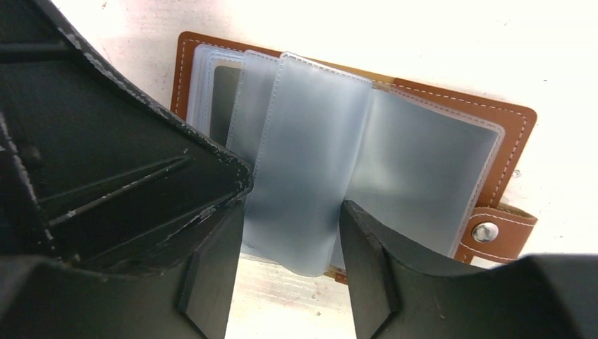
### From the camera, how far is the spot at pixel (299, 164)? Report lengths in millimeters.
I'd say 141 mm.

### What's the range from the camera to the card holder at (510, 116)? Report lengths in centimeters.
Its depth is about 13.1 cm.

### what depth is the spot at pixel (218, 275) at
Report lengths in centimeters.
Depth: 10.5 cm.

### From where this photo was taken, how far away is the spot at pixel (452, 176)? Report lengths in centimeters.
13.6 cm or so.

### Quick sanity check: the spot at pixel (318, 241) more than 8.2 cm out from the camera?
Yep.

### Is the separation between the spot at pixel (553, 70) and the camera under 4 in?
Nope.

